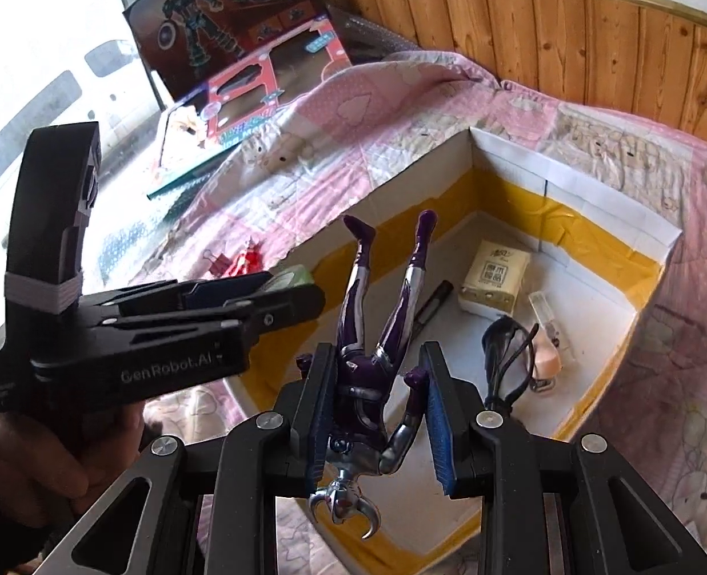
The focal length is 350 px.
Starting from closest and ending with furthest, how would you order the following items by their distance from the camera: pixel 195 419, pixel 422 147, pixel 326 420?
pixel 326 420, pixel 195 419, pixel 422 147

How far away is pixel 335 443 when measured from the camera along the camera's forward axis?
112mm

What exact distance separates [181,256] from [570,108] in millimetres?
699

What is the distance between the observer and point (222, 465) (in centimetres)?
6.5

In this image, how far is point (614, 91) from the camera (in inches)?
15.52

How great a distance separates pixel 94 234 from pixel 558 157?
977 mm

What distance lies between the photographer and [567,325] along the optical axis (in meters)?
0.286

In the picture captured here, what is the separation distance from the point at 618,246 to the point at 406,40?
0.647 metres

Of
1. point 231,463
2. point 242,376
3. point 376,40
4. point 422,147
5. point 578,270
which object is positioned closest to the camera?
point 231,463

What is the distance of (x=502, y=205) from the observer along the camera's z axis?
0.339m

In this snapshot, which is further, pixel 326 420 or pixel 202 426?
pixel 202 426

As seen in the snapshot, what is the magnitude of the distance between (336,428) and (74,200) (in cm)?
12.1

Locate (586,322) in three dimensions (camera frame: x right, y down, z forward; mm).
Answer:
(219, 37, 280)

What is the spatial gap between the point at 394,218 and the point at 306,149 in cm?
33.5

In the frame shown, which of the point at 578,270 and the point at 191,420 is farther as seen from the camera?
the point at 191,420

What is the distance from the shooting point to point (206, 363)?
11.5 centimetres

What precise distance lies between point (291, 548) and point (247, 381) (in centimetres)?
15.7

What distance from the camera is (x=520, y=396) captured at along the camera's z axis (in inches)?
9.74

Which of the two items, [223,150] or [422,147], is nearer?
[422,147]

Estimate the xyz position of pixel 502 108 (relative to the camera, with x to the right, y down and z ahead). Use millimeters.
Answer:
(254, -304, 511)

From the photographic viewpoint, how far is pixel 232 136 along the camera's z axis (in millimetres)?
592

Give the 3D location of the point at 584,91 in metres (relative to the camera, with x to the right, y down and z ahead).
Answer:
(0.395, -0.331, 0.440)

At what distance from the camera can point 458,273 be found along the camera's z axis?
35.7 centimetres
